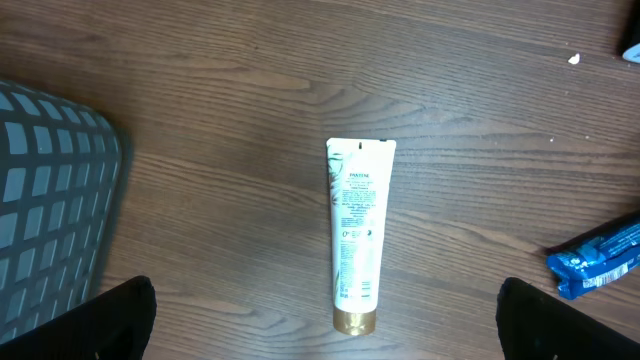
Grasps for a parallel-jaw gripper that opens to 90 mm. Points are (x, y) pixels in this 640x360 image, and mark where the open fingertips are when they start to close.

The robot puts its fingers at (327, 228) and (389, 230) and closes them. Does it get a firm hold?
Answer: Yes

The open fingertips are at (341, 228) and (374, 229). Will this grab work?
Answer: No

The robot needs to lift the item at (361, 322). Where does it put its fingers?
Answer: [[323, 232], [390, 233]]

